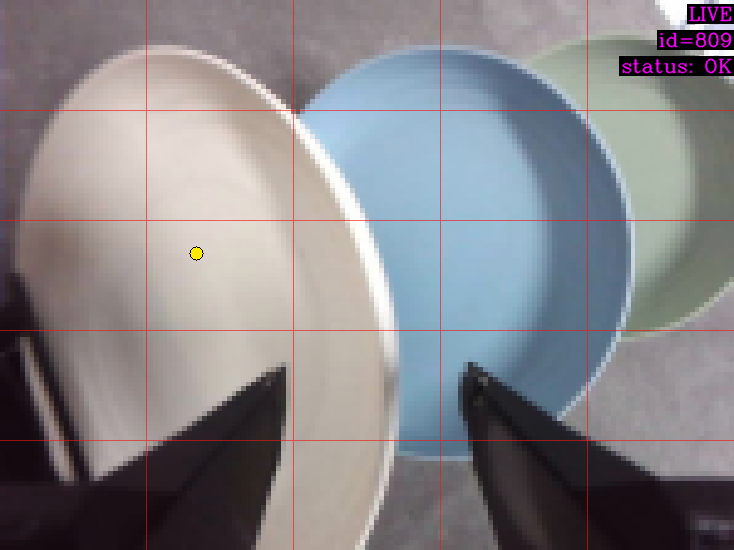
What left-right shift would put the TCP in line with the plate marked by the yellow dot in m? It's 0.074 m left.
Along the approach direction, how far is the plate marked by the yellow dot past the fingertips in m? Estimated 0.090 m.
